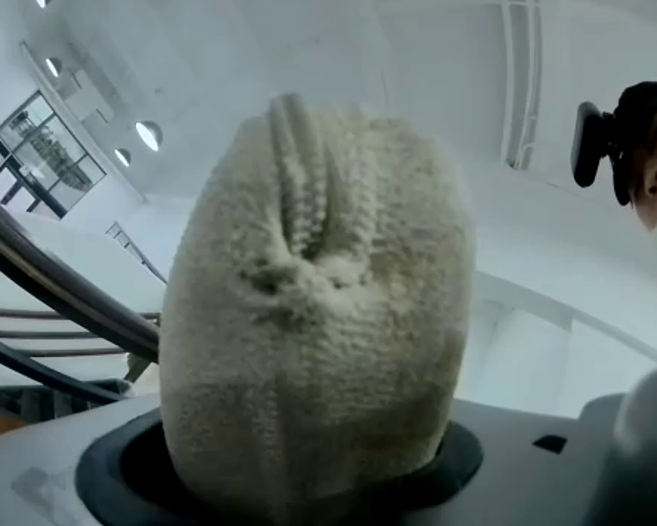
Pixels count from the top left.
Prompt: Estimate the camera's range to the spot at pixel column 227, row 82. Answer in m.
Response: approx. 2.54 metres

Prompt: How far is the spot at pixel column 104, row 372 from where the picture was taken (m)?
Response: approx. 1.18 metres

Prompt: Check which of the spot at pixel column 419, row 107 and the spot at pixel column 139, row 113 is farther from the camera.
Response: the spot at pixel column 139, row 113

